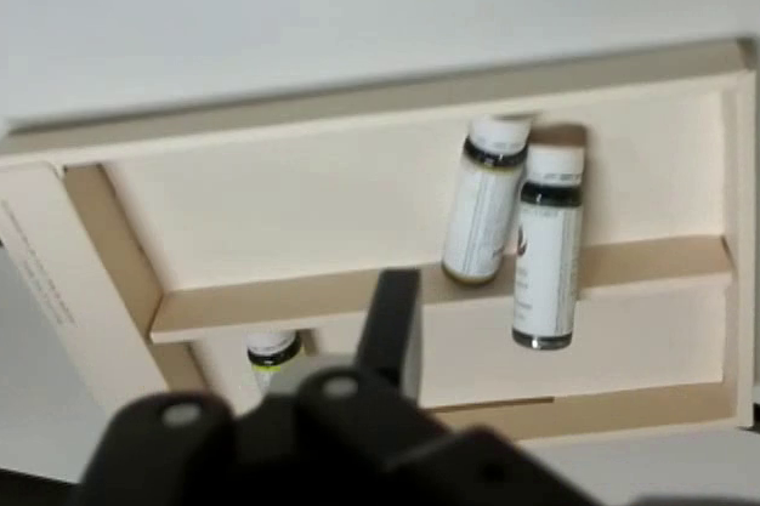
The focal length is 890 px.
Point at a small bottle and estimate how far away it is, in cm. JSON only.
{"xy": [497, 132], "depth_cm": 31.7}
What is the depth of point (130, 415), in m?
0.106
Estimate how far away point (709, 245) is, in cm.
36.5
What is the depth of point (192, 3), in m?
0.313
